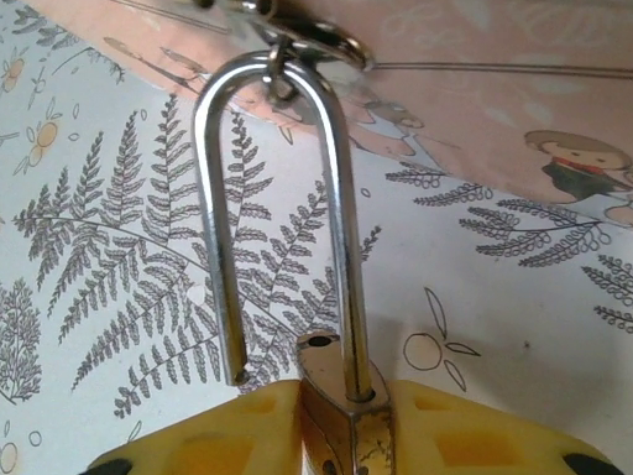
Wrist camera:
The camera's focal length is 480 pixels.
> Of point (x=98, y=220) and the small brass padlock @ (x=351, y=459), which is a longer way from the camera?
Point (x=98, y=220)
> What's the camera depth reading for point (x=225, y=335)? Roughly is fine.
90mm
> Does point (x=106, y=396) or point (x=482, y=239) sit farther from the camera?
Point (x=106, y=396)
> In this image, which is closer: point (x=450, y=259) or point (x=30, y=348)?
Point (x=450, y=259)
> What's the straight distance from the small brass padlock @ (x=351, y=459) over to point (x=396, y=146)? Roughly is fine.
62mm
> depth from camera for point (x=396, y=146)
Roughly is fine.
104mm
